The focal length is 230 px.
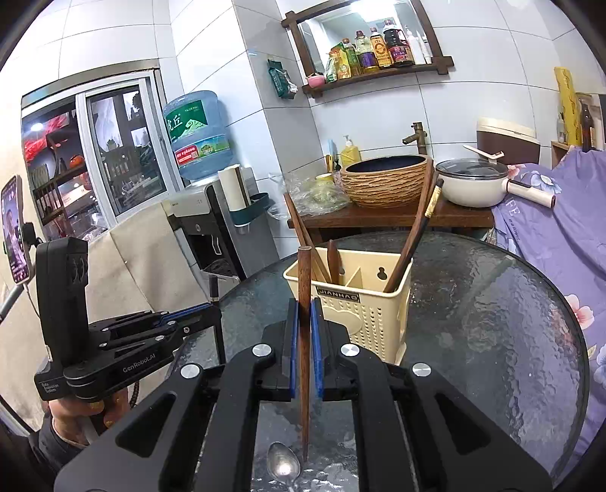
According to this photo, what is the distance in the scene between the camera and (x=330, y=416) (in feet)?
0.77

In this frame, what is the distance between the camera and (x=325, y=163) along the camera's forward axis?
49.16 inches

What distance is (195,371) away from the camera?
0.07 m

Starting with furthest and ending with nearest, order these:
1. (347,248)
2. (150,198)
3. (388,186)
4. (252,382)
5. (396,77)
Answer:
(150,198), (396,77), (388,186), (347,248), (252,382)

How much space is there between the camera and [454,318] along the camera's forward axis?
12.23 inches

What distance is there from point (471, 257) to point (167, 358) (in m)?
0.56

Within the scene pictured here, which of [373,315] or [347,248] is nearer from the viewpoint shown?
[373,315]

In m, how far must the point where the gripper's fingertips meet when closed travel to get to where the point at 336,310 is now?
0.14

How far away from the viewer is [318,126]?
1155mm

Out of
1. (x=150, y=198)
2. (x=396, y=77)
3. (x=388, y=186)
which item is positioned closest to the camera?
(x=388, y=186)

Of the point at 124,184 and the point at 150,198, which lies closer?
the point at 124,184

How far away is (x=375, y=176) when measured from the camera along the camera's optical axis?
72.6 centimetres

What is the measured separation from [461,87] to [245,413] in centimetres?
123.2

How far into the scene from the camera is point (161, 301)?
0.97 m

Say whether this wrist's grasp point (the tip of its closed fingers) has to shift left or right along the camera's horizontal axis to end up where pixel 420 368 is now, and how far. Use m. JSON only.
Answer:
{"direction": "right", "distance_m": 0.041}

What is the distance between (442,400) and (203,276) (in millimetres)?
1233

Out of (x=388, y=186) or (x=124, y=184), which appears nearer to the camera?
(x=388, y=186)

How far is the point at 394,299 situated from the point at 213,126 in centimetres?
95.0

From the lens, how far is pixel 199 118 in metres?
0.78

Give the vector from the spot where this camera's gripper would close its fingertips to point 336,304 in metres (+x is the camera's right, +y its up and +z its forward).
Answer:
(0.036, -0.031, 0.122)

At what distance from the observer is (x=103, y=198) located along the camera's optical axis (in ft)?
2.40

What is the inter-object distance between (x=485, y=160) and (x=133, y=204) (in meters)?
1.50

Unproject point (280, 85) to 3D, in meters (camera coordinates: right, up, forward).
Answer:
(-0.096, 0.694, 0.846)

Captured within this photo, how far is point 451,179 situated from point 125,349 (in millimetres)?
810

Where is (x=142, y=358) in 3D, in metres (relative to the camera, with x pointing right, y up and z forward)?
(-0.095, -0.068, 0.102)

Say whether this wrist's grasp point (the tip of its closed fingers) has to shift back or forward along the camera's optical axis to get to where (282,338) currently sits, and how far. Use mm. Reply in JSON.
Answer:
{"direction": "back", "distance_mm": 42}

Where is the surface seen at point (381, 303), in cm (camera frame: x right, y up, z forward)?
(7.5, -5.7, 21.0)
